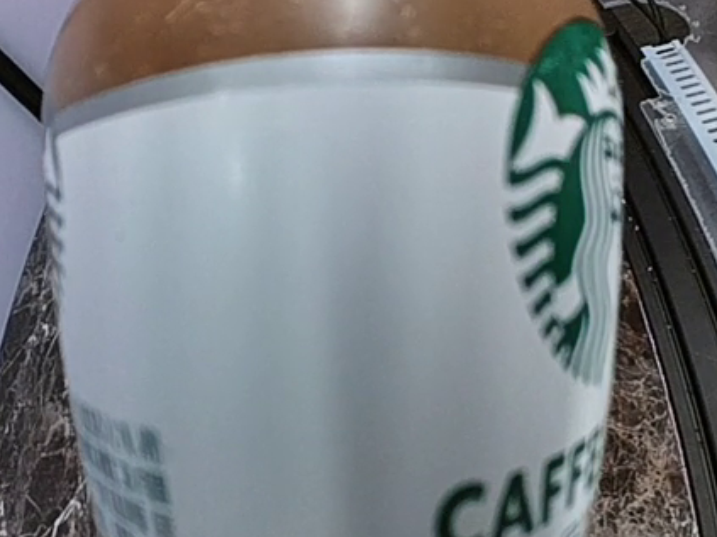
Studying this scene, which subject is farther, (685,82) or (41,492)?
(41,492)

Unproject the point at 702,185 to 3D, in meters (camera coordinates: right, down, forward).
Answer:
(0.247, -0.064, 0.368)

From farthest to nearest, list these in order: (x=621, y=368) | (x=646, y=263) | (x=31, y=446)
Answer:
1. (x=31, y=446)
2. (x=646, y=263)
3. (x=621, y=368)

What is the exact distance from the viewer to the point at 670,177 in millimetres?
383

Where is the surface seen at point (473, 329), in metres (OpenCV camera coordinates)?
(0.010, 0.005, 0.051)

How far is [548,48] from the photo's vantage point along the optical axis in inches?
2.07

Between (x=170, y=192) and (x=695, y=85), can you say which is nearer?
(x=170, y=192)

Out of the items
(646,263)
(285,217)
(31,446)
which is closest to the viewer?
(285,217)

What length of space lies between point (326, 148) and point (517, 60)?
20 mm

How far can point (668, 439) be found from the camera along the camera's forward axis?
11.53 inches

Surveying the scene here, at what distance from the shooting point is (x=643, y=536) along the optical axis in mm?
270

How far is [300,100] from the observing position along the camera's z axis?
0.153ft

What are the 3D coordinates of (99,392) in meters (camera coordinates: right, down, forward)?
(-0.027, 0.012, 0.055)

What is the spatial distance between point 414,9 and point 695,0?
587 mm

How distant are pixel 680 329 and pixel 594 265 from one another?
32.3 centimetres

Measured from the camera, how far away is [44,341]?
60.4cm

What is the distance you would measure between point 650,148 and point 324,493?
43.5cm

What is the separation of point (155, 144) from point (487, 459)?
0.042 m

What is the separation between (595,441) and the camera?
0.198 feet

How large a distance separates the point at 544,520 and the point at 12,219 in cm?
89.1

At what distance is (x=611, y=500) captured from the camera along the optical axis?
0.948 feet

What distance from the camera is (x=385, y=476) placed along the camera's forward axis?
5.0cm

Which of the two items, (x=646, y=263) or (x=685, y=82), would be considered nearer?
(x=646, y=263)
